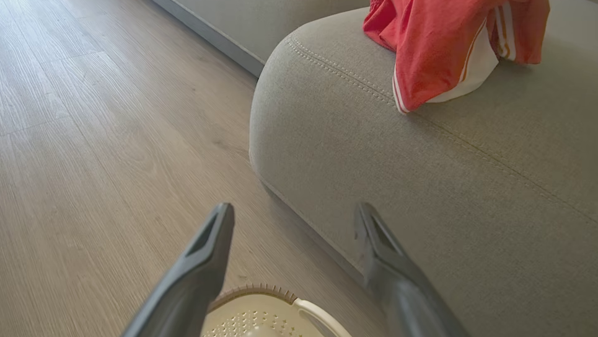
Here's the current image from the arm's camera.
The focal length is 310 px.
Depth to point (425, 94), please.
Around 27.2 centimetres
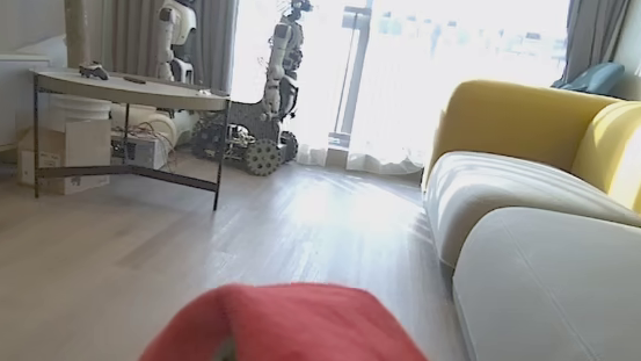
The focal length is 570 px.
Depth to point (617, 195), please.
Around 215.6 centimetres
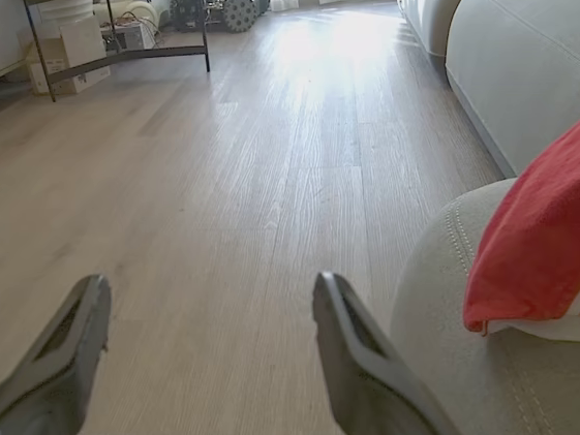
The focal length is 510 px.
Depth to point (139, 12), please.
Around 289.7 centimetres
